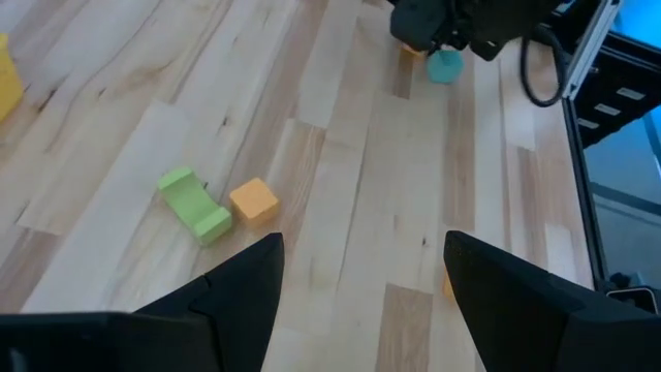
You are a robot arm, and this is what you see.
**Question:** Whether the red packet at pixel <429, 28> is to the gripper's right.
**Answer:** can't see any red packet

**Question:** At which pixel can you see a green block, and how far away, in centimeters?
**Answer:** <194, 205>, 28 cm

